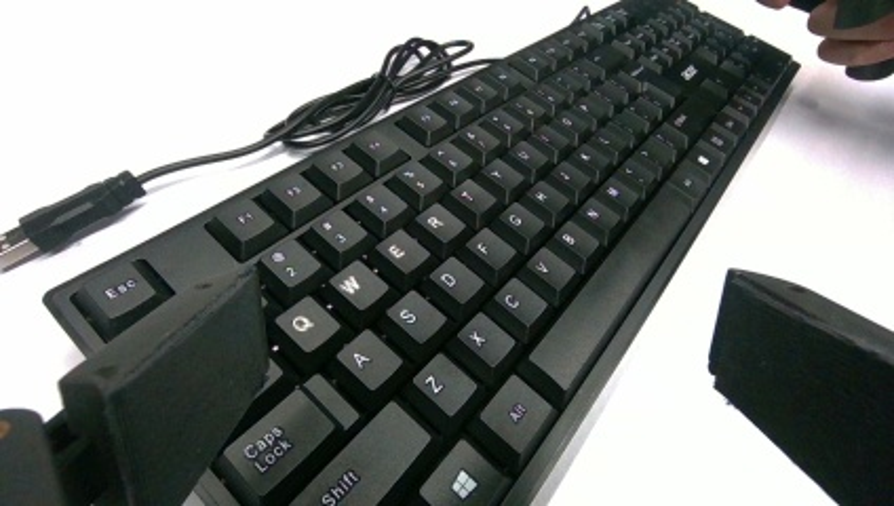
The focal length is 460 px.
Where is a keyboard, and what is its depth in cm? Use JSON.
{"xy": [467, 243], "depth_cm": 16.3}
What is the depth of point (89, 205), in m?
0.148
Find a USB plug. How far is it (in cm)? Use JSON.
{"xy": [51, 226], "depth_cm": 14.2}
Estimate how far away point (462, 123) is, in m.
0.200
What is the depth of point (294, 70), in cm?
23.4
